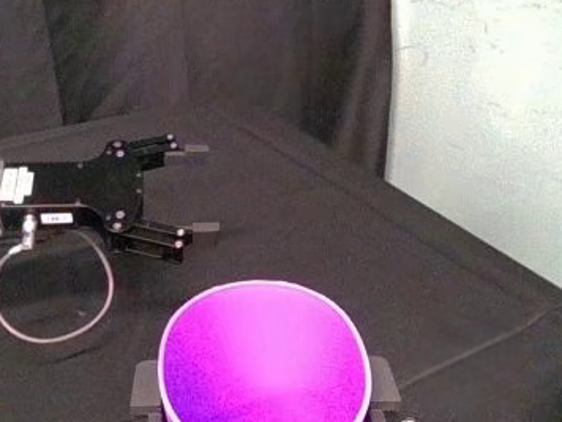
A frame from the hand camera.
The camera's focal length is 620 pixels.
The range from the camera to the point at column 262, row 307 is 0.169 m.
When the point at column 502, row 73 and the point at column 185, row 152 are compared by camera distance, the farther is the point at column 502, row 73.
The camera's distance to the point at column 324, row 130 is greater than its distance to the point at column 207, row 130 by 0.237 m.
The distance of the point at column 262, row 307 from the point at column 324, row 130 is about 0.894 m.
The image puts the point at column 458, row 250 at a depth of 0.570 m.
Seen from the camera, the point at column 22, row 78 lies at a depth of 0.775 m.
The distance of the point at column 22, row 78 from the point at column 185, row 152 is about 0.425 m.
Going straight from the point at column 207, row 130 to the point at column 502, row 73 covers 0.408 m.
